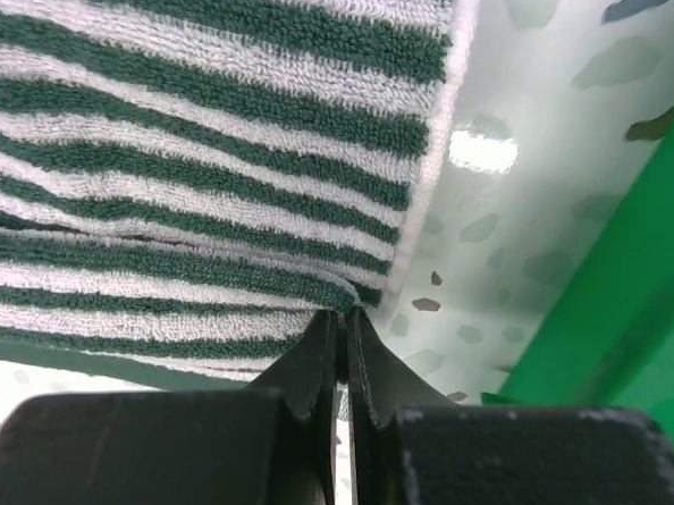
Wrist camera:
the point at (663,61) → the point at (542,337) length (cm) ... 9.3
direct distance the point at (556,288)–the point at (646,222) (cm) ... 4.5
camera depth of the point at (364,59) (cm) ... 11.3
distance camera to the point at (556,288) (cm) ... 15.6
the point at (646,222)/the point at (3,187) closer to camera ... point at (646,222)
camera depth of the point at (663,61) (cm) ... 11.5
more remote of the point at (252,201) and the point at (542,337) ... point at (542,337)
